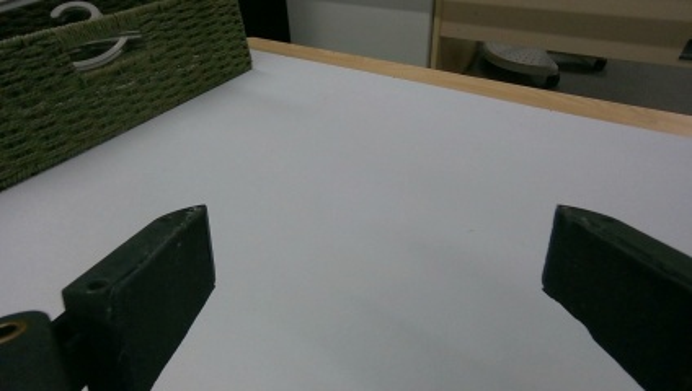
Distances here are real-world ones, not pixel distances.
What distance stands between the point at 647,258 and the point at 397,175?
0.269m

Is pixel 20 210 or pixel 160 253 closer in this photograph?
pixel 160 253

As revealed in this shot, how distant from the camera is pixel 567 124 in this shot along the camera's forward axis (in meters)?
0.375

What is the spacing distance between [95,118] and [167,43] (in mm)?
124

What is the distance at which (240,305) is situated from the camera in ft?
0.785

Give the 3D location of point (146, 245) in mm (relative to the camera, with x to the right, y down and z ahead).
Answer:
(-40, 10, 70)

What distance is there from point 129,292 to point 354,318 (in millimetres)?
183

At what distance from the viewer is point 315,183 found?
0.331 metres

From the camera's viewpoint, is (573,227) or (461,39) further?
(461,39)

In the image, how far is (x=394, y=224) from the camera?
0.286 metres

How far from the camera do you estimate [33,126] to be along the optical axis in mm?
354

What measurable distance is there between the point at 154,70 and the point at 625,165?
1.692ft

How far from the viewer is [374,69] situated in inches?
21.36

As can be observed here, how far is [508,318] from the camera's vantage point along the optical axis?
220mm

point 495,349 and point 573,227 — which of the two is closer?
point 573,227

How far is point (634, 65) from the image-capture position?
178.2 cm

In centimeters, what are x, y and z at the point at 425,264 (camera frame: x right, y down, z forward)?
(5.7, 5.0, 25.5)

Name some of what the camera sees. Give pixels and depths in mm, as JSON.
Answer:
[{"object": "basket", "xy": [123, 80], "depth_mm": 406}]
